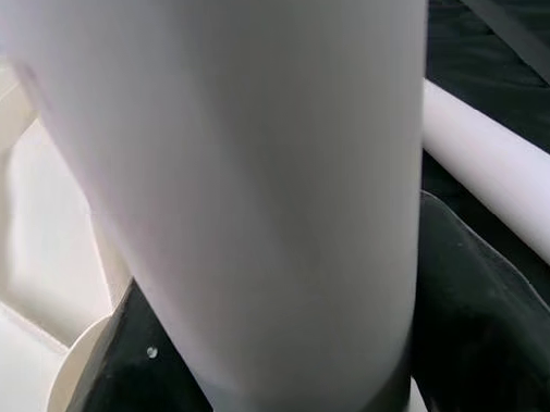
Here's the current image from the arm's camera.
**Question:** Which of the spot at pixel [319, 410] and the spot at pixel [545, 123] is at the front, depth-wise? Reply in plain English.
**Answer:** the spot at pixel [319, 410]

**Question:** How far is the spot at pixel [219, 40] from me, looking through this camera? No need to be exact. Reply in plain English.
**Answer:** Looks like 4 cm.

**Question:** Distance to the spot at pixel [510, 64] exceeds distance to the spot at pixel [256, 221] by how much? No need to be exact. Reply in plain English.
**Answer:** 26 cm farther.

**Question:** For the log: distance between the spot at pixel [125, 311] and the spot at pixel [197, 232]? No need to be exact. Reply in plain English.
**Answer:** Approximately 2 cm.

**Question:** How far into the scene is the spot at pixel [125, 311], counting from the camera? No need to be exact. Reply in plain English.
**Answer:** 7 cm, roughly.

**Question:** The spot at pixel [256, 221] is how far from the spot at pixel [545, 123]? No need to be exact. Reply in plain English.
**Answer:** Around 26 cm.

**Question:** The spot at pixel [197, 232]: less than 13 cm from camera? (yes/no)
**Answer:** Yes

**Question:** How far is the spot at pixel [219, 40] from the spot at pixel [510, 64]? No need to be exact. Reply in plain English.
**Answer:** My estimate is 33 cm.

